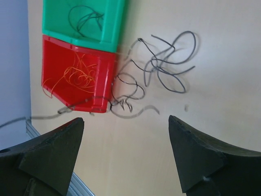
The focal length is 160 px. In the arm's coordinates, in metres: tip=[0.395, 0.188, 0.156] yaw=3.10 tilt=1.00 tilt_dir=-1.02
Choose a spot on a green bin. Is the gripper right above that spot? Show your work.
Green bin: at (110, 24)
Where the gripper would land: (182, 104)
Error right in the image: about -0.105 m
Error up in the image: about 0.129 m
Image right, in the arm's axes = (cos(yaw), sin(yaw)) = (cos(3.10), sin(3.10)) = (-0.999, 0.042)
Image up, in the arm's axes = (-sin(yaw), cos(yaw)) = (-0.042, -0.999)
Move = error right * image right + error up * image up = -0.105 * (-0.999, 0.042) + 0.129 * (-0.042, -0.999) = (0.099, -0.133) m
Target = tip + move = (0.395, 0.188) + (0.099, -0.133) = (0.494, 0.055) m
Length of the move = sqrt(0.099^2 + (-0.133)^2) = 0.166 m
Lined up (within 0.02 m)? 0.166 >= 0.02, so no
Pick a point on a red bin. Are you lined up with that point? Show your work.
Red bin: at (97, 87)
Where the gripper would land: (182, 104)
Error right in the image: about -0.147 m
Error up in the image: about 0.024 m
Image right, in the arm's axes = (cos(yaw), sin(yaw)) = (cos(3.10), sin(3.10)) = (-0.999, 0.042)
Image up, in the arm's axes = (-sin(yaw), cos(yaw)) = (-0.042, -0.999)
Move = error right * image right + error up * image up = -0.147 * (-0.999, 0.042) + 0.024 * (-0.042, -0.999) = (0.146, -0.030) m
Target = tip + move = (0.395, 0.188) + (0.146, -0.030) = (0.541, 0.158) m
Length of the move = sqrt(0.146^2 + (-0.030)^2) = 0.149 m
Lined up (within 0.02 m)? 0.149 >= 0.02, so no
